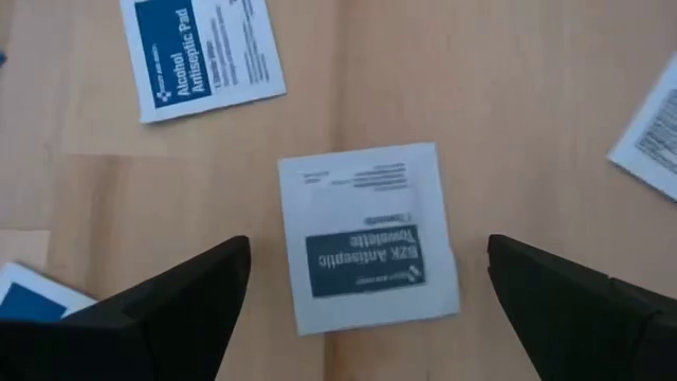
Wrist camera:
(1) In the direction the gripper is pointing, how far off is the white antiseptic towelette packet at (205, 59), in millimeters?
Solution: About 30 mm.
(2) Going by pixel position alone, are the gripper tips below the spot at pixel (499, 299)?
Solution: No.
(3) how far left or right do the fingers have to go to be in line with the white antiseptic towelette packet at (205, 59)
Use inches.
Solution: 2.2 in to the left.
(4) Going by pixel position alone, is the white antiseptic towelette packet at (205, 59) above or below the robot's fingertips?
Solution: Above.
